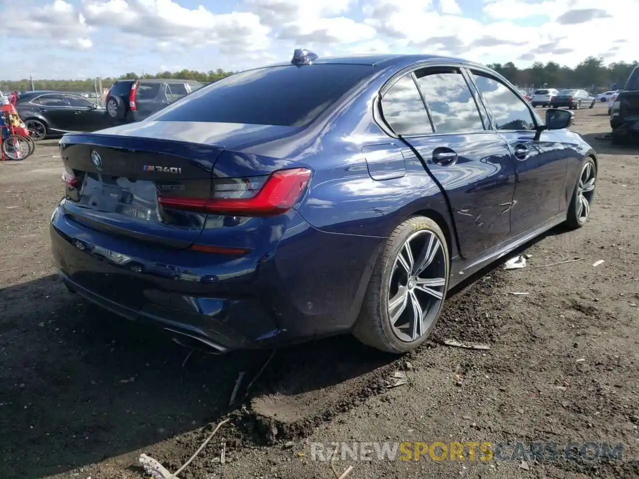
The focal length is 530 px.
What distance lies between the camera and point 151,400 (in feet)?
8.43

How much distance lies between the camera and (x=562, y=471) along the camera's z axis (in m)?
2.09

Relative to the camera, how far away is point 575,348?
3033 millimetres

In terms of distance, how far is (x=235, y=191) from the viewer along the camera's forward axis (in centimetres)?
217

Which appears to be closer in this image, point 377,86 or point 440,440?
point 440,440

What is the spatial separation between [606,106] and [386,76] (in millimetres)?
50182

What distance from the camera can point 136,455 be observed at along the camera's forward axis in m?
2.21

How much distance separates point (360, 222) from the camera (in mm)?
2469

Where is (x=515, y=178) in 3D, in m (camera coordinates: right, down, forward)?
(1.39, -0.43, 3.74)

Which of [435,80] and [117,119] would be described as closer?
[435,80]

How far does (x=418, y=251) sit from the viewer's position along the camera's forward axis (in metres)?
2.95

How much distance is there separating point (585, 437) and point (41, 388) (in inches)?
101

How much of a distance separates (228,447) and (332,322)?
71 cm

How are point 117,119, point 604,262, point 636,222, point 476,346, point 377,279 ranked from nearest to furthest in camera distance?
point 377,279
point 476,346
point 604,262
point 636,222
point 117,119

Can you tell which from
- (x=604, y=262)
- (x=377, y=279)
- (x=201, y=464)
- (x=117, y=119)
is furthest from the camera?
(x=117, y=119)

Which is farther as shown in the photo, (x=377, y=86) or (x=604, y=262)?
(x=604, y=262)

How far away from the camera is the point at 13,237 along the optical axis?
530 cm

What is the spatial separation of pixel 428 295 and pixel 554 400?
2.87 feet

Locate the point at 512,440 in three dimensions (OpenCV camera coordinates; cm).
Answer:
(83, 87, 226)

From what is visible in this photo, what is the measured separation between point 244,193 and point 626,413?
6.56ft

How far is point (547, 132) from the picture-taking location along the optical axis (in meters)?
4.46

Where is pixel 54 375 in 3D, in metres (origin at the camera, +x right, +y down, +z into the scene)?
(-1.38, 0.71, 2.75)

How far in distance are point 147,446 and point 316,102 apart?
1814mm
